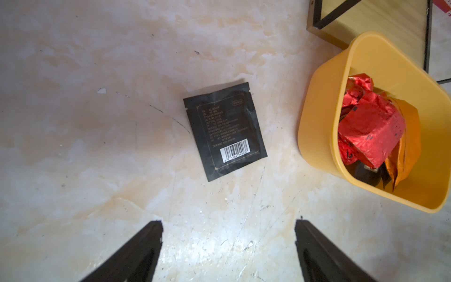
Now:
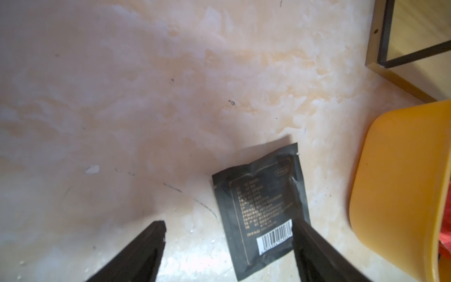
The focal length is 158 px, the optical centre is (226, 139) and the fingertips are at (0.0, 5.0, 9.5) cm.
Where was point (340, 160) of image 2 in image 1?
[289, 101]
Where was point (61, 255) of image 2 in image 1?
[84, 144]
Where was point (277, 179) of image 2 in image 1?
[234, 107]
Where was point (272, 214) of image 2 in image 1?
[231, 132]
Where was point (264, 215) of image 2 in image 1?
[224, 132]
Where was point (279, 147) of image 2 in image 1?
[234, 85]
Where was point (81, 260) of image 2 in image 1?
[96, 150]
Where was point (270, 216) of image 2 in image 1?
[229, 133]
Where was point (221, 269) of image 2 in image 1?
[195, 171]
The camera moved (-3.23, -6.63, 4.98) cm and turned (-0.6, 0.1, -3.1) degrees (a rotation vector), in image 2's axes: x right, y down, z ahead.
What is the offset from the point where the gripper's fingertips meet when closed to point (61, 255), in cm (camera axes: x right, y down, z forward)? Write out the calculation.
Same point in image 1: (84, 144)
Lens distortion: small
Corrected for the turn = (84, 144) rotated by (0.6, -0.1, 3.1) degrees = (83, 135)
Parallax in y = 135 - 255 = -120 px
Pixels from centre = 135 - 139 = -4 px
Depth = (focal length * move down - pixels from centre * move ahead) / parallax = (158 * (-6.63) - (-4) * 4.98) / (-120) = (-1047.54 - (-19.92)) / (-120) = -1027.62 / (-120) = 8.6 cm
Right of the camera ~ -9.0 cm
Down from the camera ~ 5.9 cm
Offset = (right, down, depth) - fingertips = (-9.0, 5.9, 8.6) - (0.0, 5.0, 9.5) = (-9.0, 0.9, -0.9) cm
Would closing now pinch that exact spot? no
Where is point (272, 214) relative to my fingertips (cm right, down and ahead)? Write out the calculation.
Same point in image 1: (231, 132)
Lens distortion: small
Corrected for the turn = (231, 132) rotated by (0.6, -0.1, 3.1) degrees = (231, 131)
Parallax in y = 131 - 214 = -83 px
Pixels from centre = 131 - 139 = -8 px
Depth = (focal length * move down - pixels from centre * move ahead) / parallax = (158 * (-6.63) - (-8) * 4.98) / (-83) = (-1047.54 - (-39.84)) / (-83) = -1007.7 / (-83) = 12.1 cm
Right of the camera ~ 3.5 cm
Down from the camera ~ 5.4 cm
Offset = (right, down, depth) - fingertips = (3.5, 5.4, 12.1) - (0.0, 5.0, 9.5) = (3.5, 0.4, 2.6) cm
Would closing now pinch that exact spot? no
